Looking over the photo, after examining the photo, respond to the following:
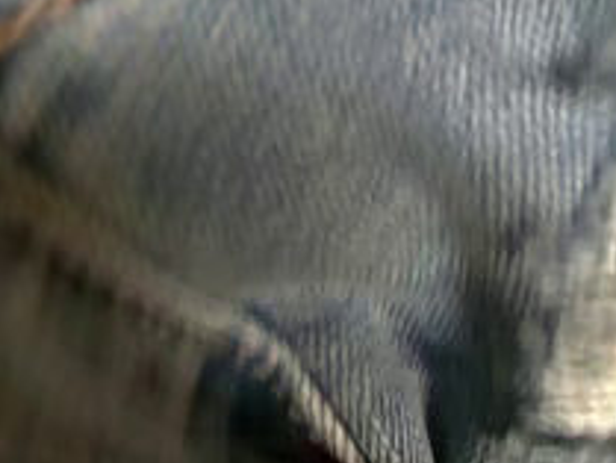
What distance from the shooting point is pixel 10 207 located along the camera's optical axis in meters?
0.085

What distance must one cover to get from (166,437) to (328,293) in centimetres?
2.1

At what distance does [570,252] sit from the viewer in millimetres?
88

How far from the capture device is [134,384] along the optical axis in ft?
0.300

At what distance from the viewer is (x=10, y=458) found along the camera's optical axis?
9.5 cm

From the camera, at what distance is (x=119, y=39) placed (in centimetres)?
7.9

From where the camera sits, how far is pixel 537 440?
0.098 meters

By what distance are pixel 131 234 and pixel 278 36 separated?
0.87 inches

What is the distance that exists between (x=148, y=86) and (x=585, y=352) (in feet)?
0.160

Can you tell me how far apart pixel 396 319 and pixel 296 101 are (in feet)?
0.079

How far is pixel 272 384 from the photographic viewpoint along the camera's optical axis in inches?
3.59

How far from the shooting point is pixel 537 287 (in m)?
0.090

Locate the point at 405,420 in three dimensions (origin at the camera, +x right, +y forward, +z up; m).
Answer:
(0.010, 0.096, -0.019)

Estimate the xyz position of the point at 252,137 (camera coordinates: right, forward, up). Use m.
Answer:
(-0.005, 0.083, 0.008)

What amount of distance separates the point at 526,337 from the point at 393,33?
0.108 feet

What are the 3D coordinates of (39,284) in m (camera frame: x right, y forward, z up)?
(-0.024, 0.088, -0.005)

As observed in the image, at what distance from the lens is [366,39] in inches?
3.17
